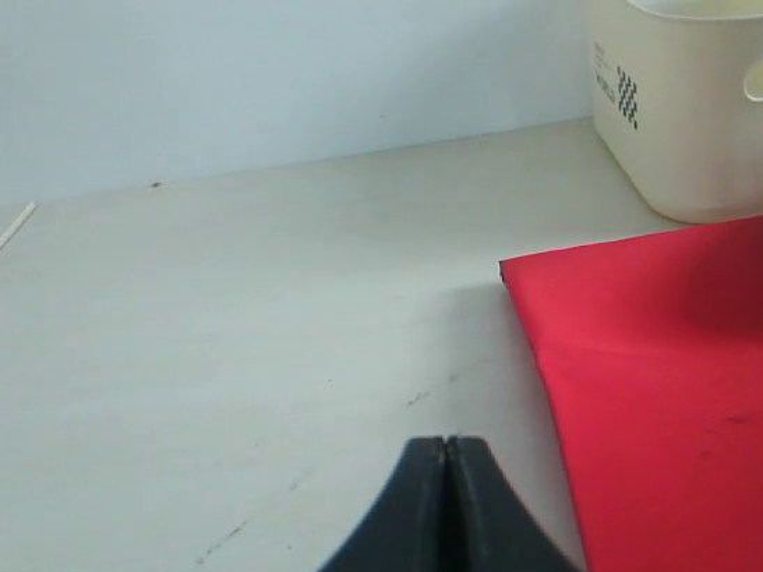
Under 40 centimetres from my fingertips to the red cloth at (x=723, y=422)? Reply YES or NO. Answer: YES
